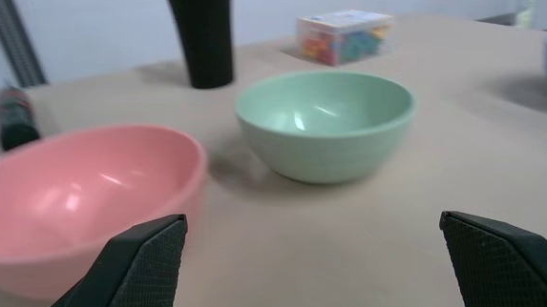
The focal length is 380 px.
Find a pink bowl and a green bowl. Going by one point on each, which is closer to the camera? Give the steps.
Pink bowl: pixel (52, 201), depth ≈ 25.3 cm
Green bowl: pixel (325, 127), depth ≈ 33.7 cm
Depths: 25.3 < 33.7
Closer to the camera: pink bowl
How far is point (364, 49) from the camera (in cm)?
57.6
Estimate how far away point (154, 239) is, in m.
0.078
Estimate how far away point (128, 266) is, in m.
0.067
